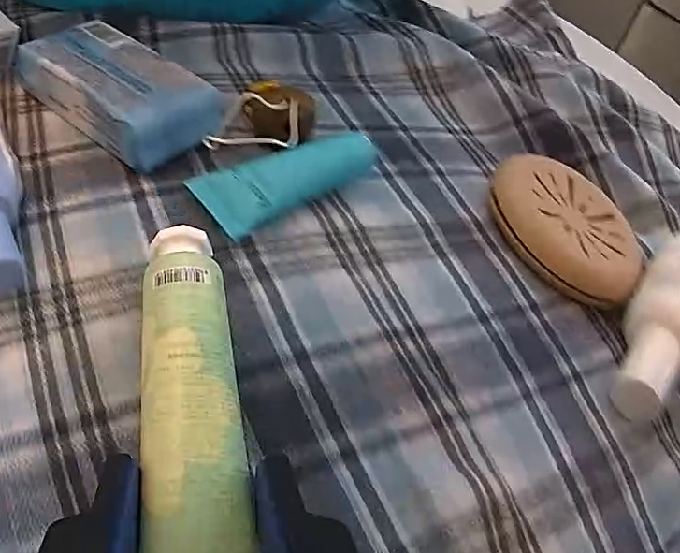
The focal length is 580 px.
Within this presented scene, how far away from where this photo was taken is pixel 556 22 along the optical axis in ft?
1.304

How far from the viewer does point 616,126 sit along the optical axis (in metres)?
0.323

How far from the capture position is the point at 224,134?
0.701ft

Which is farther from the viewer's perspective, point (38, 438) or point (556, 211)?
point (556, 211)

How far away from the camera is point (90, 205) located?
0.172 meters

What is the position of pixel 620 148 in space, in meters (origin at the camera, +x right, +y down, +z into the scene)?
(0.177, -0.079, 0.320)

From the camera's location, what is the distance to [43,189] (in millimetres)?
170

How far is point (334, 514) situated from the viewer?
134mm

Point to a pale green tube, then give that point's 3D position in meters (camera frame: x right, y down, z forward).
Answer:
[189,401], at (-0.031, 0.027, 0.117)

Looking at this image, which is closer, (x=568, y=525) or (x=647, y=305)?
(x=568, y=525)

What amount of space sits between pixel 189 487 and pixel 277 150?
14.2cm

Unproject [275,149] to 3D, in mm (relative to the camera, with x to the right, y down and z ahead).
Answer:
(-23, -48, 215)

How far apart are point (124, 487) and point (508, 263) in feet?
0.575

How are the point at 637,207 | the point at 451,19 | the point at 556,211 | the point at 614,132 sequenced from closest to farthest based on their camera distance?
1. the point at 556,211
2. the point at 637,207
3. the point at 614,132
4. the point at 451,19

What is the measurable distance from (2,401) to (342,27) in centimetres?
26.8

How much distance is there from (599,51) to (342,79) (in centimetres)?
43.2

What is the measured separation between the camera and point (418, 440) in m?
0.157

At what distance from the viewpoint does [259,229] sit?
18.9 cm

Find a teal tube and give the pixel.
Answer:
(282, 181)
